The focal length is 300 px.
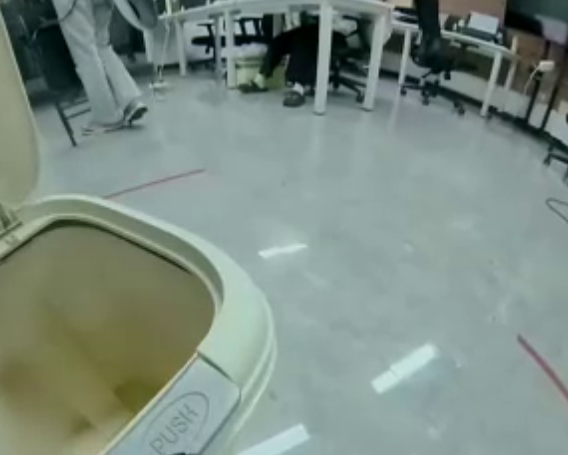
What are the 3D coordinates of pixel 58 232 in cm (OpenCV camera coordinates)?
(-19.7, -0.6, 22.4)

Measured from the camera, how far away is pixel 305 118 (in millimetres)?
1929

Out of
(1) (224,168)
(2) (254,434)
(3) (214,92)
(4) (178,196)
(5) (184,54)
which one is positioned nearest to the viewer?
(2) (254,434)

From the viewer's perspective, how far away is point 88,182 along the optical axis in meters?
1.110

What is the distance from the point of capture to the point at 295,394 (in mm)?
484

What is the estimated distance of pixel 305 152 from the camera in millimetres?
1437

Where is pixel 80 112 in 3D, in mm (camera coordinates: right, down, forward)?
(-1642, -1097, 2241)

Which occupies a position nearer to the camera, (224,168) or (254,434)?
(254,434)

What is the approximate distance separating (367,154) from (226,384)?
1.501 meters

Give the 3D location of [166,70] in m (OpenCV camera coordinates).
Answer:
(-1.507, -2.297, 4.047)

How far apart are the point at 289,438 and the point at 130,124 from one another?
1.968 metres

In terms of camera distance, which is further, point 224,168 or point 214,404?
point 224,168

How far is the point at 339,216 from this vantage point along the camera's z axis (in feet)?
3.267

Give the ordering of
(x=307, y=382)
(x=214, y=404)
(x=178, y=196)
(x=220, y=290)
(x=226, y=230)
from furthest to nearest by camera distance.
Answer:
(x=178, y=196) > (x=226, y=230) > (x=307, y=382) > (x=220, y=290) > (x=214, y=404)

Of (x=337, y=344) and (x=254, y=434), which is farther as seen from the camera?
(x=337, y=344)

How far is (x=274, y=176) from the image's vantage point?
1199mm

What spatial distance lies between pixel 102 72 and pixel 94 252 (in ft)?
6.083

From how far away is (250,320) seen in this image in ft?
0.486

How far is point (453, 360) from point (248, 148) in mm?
1168

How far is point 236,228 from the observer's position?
0.886 m

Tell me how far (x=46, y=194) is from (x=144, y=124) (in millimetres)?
916

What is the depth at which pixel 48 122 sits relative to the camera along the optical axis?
2.085 meters

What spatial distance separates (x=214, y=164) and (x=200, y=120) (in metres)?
0.709
